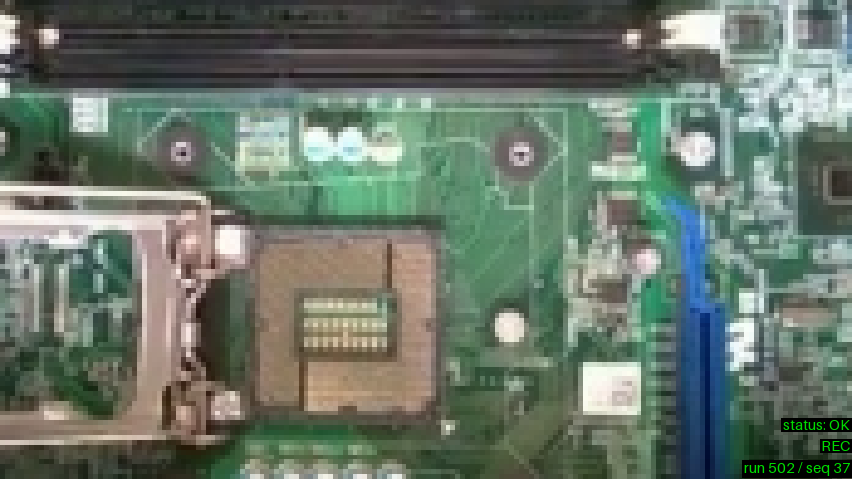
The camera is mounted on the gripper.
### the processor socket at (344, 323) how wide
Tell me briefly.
Somewhere near 4.0 centimeters.

